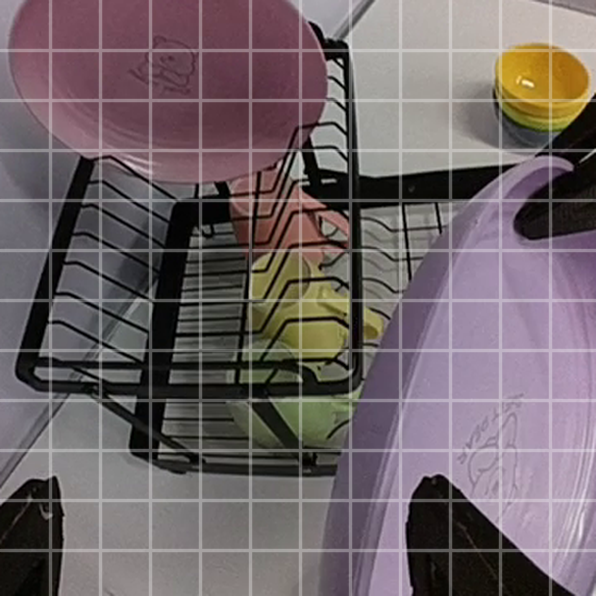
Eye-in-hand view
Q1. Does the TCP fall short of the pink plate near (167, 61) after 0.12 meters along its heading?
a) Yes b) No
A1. a

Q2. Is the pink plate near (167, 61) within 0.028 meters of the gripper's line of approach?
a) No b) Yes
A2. a

